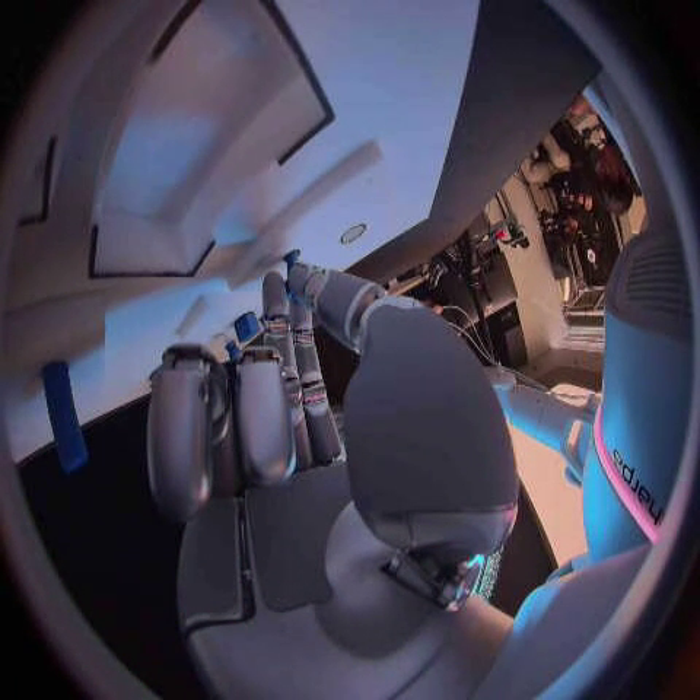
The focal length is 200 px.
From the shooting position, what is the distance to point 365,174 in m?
0.090

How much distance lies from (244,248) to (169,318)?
0.229ft

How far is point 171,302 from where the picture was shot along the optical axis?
89 mm

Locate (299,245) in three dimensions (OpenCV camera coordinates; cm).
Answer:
(-3.0, -5.5, 12.0)

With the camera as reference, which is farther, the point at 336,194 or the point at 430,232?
the point at 430,232

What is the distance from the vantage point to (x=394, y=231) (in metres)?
0.201

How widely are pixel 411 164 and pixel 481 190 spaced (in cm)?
19.0

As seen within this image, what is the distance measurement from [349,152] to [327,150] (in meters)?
0.012

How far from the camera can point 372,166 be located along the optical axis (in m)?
0.087

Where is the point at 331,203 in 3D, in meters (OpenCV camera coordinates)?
(-0.007, -0.066, 0.098)

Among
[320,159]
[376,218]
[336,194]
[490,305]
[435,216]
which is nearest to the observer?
[320,159]

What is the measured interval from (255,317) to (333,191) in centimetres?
12.4

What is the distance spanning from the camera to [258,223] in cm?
8.2

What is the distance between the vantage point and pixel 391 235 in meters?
0.207

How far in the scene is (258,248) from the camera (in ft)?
0.330

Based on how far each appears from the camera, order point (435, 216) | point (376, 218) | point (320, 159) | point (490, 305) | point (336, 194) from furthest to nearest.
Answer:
point (490, 305) > point (435, 216) > point (376, 218) > point (336, 194) > point (320, 159)

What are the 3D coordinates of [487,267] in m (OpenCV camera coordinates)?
(1.009, -0.467, 1.125)

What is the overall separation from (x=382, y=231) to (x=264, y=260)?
123mm

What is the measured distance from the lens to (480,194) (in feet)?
0.682

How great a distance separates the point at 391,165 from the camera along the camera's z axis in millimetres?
92

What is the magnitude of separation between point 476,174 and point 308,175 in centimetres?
18.7

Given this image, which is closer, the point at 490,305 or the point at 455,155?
the point at 455,155

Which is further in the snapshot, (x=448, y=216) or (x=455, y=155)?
(x=448, y=216)
